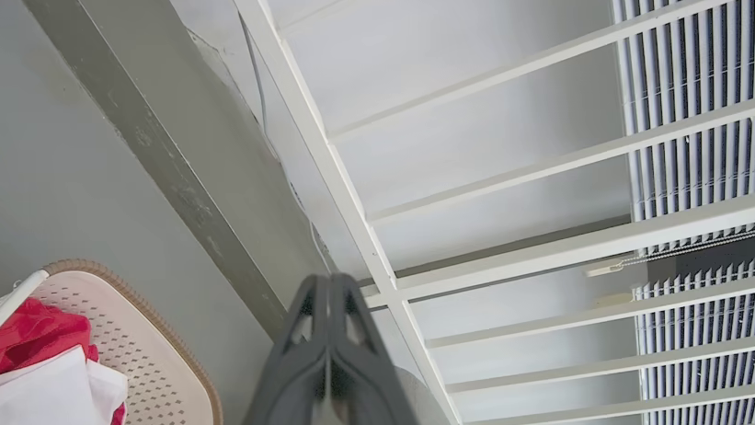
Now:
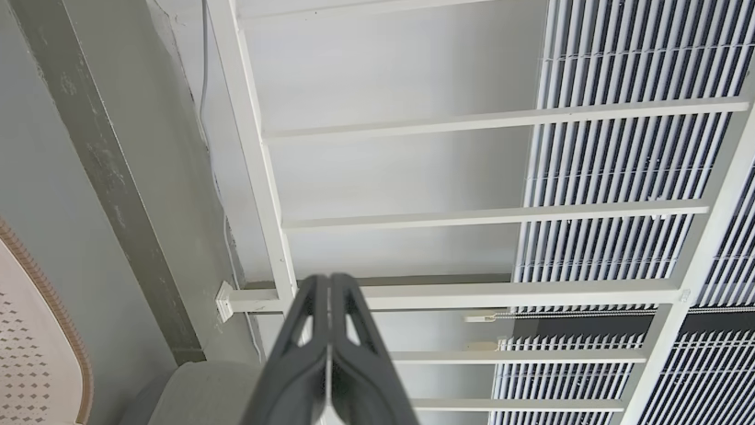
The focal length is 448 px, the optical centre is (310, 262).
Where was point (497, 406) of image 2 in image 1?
[646, 362]
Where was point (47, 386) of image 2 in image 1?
[182, 413]
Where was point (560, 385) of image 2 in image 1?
[718, 326]
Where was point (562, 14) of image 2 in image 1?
out of view
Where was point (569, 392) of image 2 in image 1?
[731, 331]
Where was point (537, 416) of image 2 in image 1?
[697, 365]
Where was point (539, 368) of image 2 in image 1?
[688, 311]
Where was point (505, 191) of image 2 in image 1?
[604, 123]
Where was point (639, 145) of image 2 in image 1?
[751, 30]
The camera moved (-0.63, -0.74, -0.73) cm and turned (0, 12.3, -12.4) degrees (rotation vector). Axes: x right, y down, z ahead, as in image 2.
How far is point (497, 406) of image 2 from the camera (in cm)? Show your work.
Same point in image 1: (646, 362)
Lens distortion: too large to triangulate
Estimated depth ~ 116.2 cm
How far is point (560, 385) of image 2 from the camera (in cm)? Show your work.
Same point in image 1: (718, 326)
Lens distortion: too large to triangulate
Estimated depth ~ 113.3 cm
